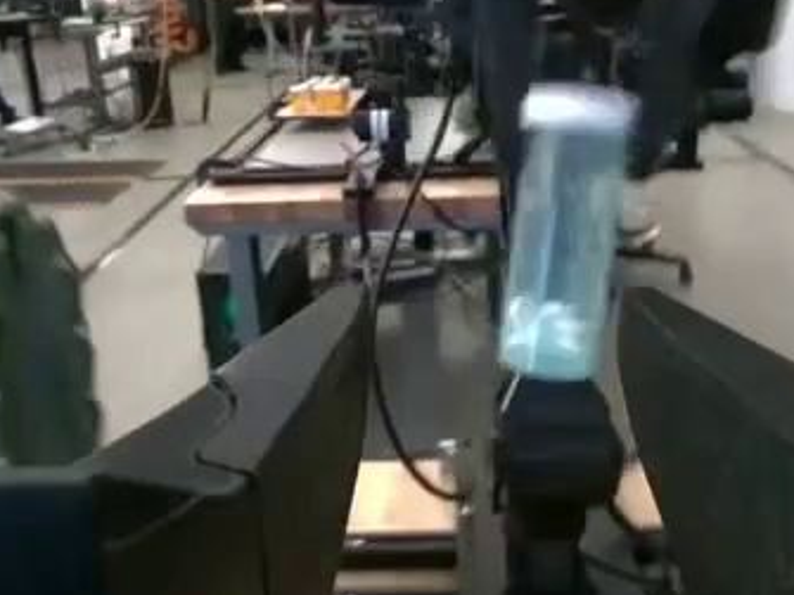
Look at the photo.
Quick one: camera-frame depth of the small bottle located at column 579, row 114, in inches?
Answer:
The distance between the lens and the small bottle is 6in.
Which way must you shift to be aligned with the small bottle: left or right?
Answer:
The side of the gripper that the small bottle is on is the right.
